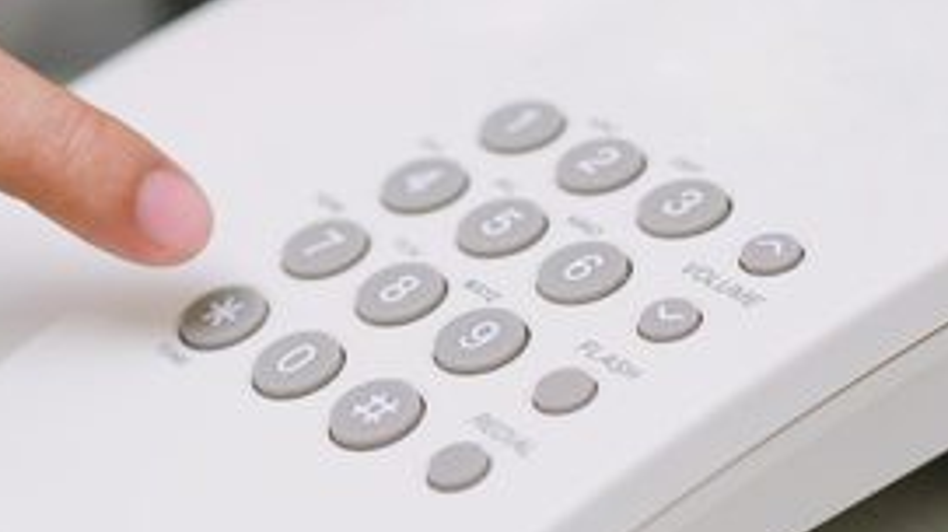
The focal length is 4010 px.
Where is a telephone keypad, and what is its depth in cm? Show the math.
Position in the image: (487, 323)
Opposite edges: (194, 344), (732, 204)
Span in pixels = sqrt((732 - 194)^2 + (344 - 204)^2) = 556 px
Real span: about 8.0 cm
Depth = focal length * real span / span in pixels = 4010 * 8.0 / 556 = 57.7 cm
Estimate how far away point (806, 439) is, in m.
0.560
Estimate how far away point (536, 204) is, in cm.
58.8
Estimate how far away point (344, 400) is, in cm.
56.3
